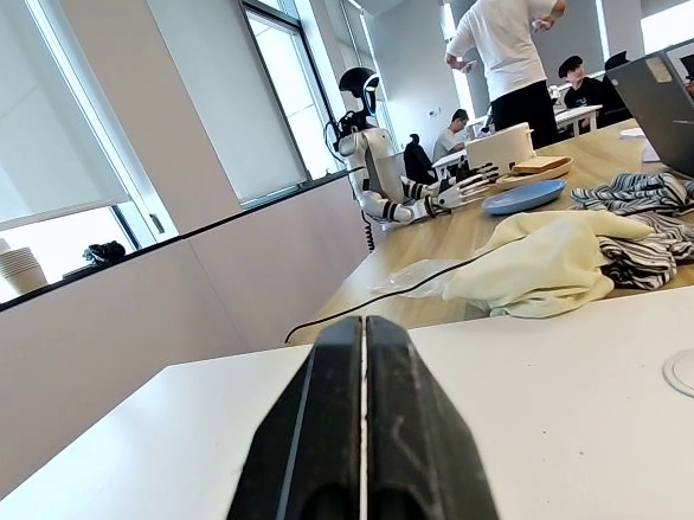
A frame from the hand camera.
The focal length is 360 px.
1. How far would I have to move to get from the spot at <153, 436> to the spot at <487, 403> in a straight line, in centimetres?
39.1cm
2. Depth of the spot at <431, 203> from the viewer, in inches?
44.6in
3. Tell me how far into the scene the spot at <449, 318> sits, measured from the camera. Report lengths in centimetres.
44.3cm
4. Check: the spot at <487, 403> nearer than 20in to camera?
Yes
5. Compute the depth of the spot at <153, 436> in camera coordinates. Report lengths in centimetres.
42.6cm
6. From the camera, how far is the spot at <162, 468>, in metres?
0.358m
